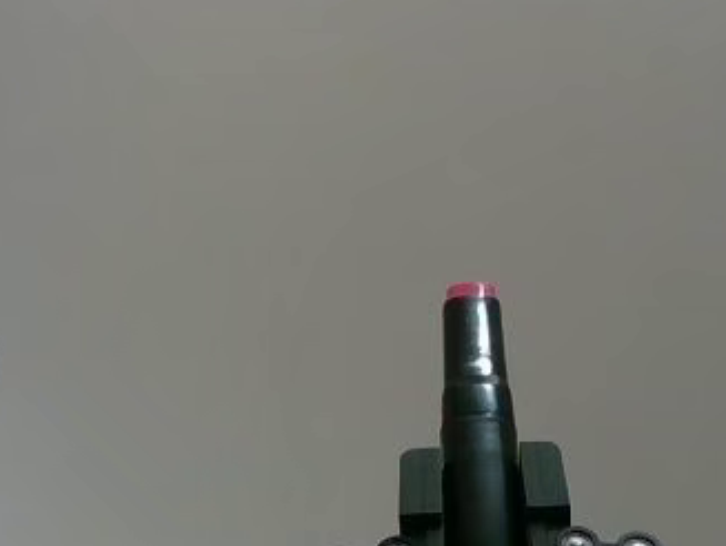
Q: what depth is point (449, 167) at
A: Around 0.336 meters
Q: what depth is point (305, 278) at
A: Around 0.369 meters
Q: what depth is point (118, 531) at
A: Around 0.410 meters
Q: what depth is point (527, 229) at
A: Around 0.315 meters
